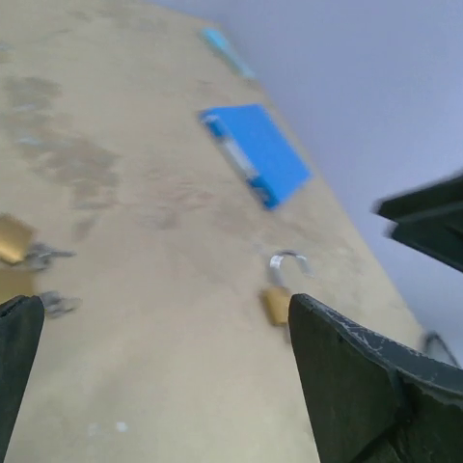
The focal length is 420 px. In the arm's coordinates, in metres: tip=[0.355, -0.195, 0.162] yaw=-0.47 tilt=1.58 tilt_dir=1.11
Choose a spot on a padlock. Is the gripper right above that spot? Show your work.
Padlock: at (276, 296)
Spot straight below the gripper: (8, 419)
Offset right in the image ≈ 0.240 m
Offset up in the image ≈ 0.178 m
Image right, in the arm's axes = (cos(yaw), sin(yaw)) = (cos(-0.47), sin(-0.47)) = (0.892, -0.453)
Image up, in the arm's axes = (-sin(yaw), cos(yaw)) = (0.453, 0.892)
Move = offset right × image right + offset up × image up = 0.240 × (0.892, -0.453) + 0.178 × (0.453, 0.892) = (0.295, 0.050) m
Target = tip + move = (0.355, -0.195) + (0.295, 0.050) = (0.650, -0.145) m
Distance to move = √(0.295² + 0.050²) = 0.299 m
Lined up (within 0.02 m)? 0.299 ≥ 0.02, so no
